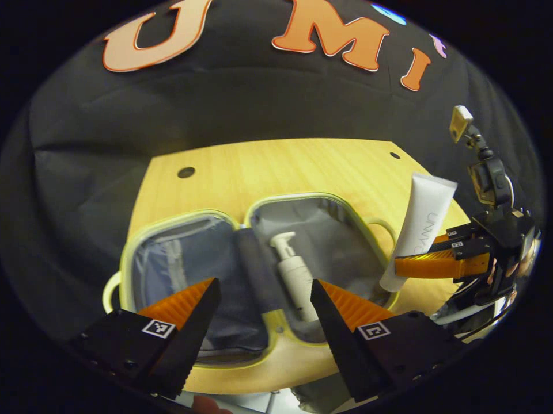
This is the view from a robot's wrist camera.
farther item, the spot at (230, 73) vs the spot at (404, 241): spot at (230, 73)
farther item, the spot at (186, 157) vs the spot at (192, 184): spot at (186, 157)
nearest to cam (the spot at (386, 260)|the spot at (339, 169)): spot at (386, 260)
the spot at (265, 179) depth (from camera) (inches): 20.9
